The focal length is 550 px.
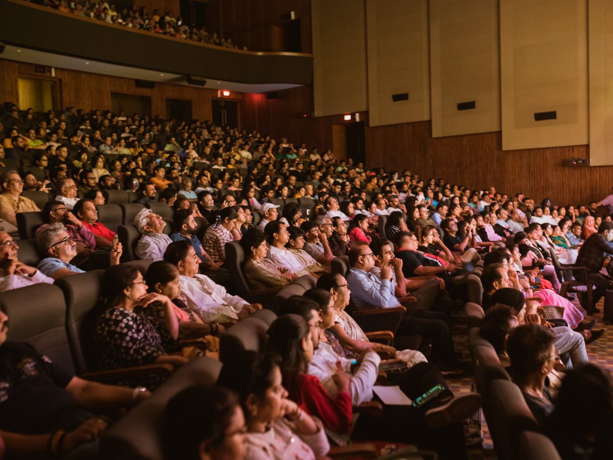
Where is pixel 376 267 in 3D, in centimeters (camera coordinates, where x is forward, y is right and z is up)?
(364, 47, -25)

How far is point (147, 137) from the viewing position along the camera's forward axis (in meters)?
9.91

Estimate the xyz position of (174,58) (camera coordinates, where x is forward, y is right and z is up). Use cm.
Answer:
(1152, -276, 359)

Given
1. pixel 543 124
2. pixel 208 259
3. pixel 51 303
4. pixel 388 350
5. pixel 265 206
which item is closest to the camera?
pixel 51 303

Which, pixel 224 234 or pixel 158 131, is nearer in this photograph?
pixel 224 234

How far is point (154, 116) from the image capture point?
13.0m

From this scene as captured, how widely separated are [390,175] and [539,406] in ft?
33.4

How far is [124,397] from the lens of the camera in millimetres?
1741

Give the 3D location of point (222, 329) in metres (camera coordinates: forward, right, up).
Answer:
(2.58, -0.39, -0.47)

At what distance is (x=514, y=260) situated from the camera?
13.7 ft

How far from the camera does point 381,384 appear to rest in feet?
7.22

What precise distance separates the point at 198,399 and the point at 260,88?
1394cm

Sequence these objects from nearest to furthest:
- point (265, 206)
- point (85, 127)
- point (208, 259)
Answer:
point (208, 259) < point (265, 206) < point (85, 127)

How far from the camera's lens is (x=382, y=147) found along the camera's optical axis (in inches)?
522

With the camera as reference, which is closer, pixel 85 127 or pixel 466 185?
pixel 85 127

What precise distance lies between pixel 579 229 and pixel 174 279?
709cm

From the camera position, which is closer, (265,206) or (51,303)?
(51,303)

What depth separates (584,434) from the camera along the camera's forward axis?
56.1 inches

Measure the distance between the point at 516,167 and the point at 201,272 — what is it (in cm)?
922

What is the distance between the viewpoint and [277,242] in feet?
13.1

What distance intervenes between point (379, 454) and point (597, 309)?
4.32 metres

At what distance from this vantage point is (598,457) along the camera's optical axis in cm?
121

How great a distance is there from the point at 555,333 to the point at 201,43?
35.5ft
